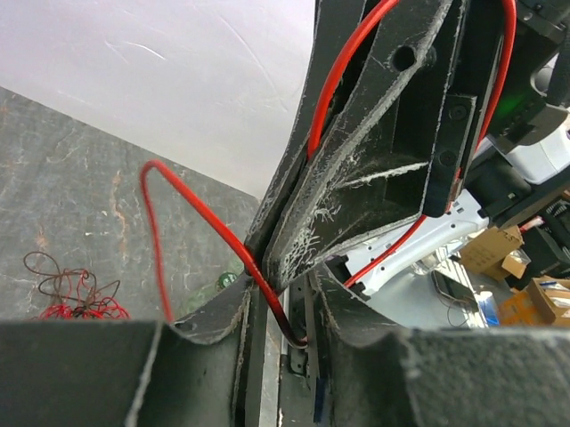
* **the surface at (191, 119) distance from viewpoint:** 682 mm.
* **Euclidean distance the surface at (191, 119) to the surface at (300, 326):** 438 mm.
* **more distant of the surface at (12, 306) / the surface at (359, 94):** The surface at (12, 306).
